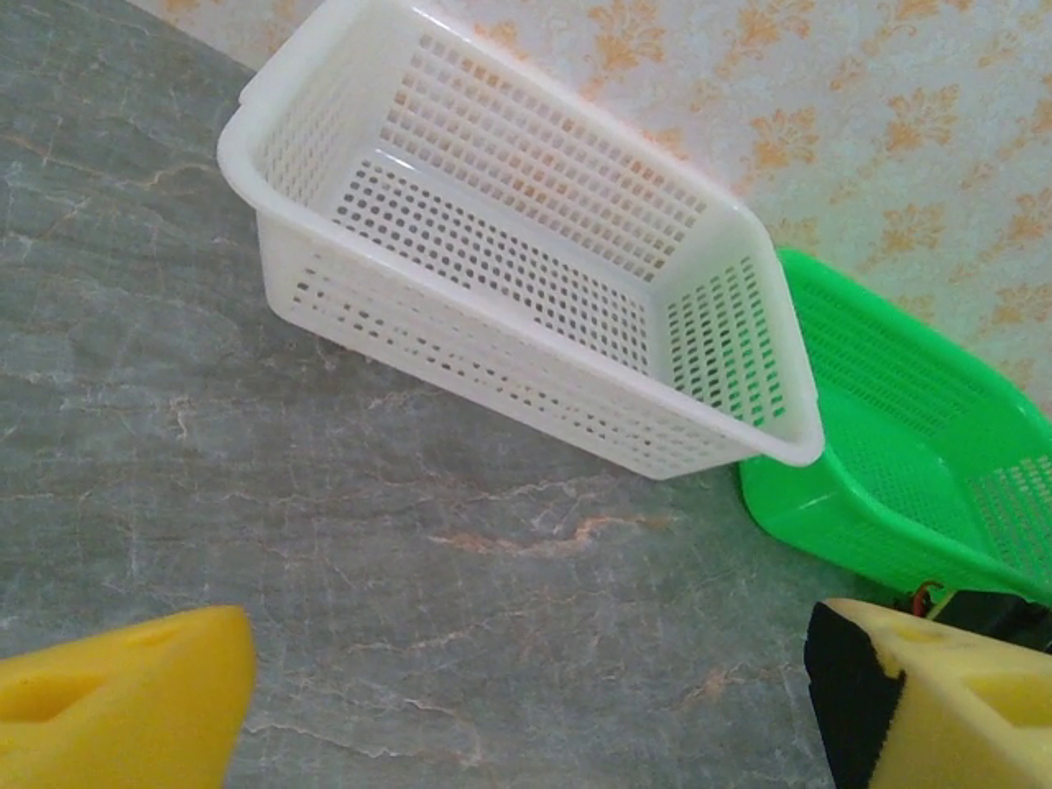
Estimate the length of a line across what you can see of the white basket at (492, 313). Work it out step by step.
Actual size ≈ 35.0 cm
Opposite edges: (238, 100), (815, 400)
Size in pixels = √((815 - 238)² + (400 - 100)²) = 650 px
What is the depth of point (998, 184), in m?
0.493
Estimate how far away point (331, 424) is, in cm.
34.0
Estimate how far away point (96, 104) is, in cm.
38.4
